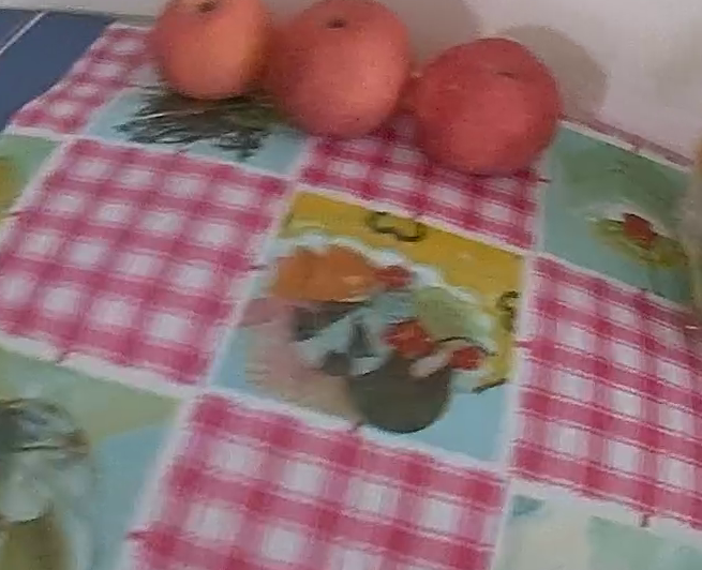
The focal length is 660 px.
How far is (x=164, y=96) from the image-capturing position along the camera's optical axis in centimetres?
36.6

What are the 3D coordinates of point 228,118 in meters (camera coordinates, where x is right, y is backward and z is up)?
(-0.066, -0.357, 0.095)

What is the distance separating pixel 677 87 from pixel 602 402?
0.226m

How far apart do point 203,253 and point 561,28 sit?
0.828 ft

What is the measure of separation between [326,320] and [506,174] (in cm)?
14.9

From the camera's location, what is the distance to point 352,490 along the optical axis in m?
0.231

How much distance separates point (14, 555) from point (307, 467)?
0.114 meters

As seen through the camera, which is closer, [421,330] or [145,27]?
[421,330]

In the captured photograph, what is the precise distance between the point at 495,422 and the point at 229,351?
11.0 cm

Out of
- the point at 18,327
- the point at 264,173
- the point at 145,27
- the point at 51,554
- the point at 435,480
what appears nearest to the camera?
the point at 51,554

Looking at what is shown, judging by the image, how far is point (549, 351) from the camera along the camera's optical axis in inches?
10.93

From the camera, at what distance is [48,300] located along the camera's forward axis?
0.874ft

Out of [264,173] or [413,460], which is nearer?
[413,460]

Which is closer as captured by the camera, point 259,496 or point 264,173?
point 259,496

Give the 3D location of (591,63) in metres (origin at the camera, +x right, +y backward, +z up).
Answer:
(0.147, -0.375, 0.142)

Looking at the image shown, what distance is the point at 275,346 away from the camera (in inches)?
10.32

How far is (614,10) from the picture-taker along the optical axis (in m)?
0.347

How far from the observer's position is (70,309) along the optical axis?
0.264 meters

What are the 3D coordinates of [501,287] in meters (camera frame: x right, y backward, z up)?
(0.068, -0.297, 0.000)

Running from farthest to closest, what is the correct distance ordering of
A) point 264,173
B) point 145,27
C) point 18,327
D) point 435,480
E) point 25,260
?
point 145,27
point 264,173
point 25,260
point 18,327
point 435,480

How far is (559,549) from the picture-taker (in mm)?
225

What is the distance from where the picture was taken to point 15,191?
0.304 m

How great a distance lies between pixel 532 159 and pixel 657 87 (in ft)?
0.394
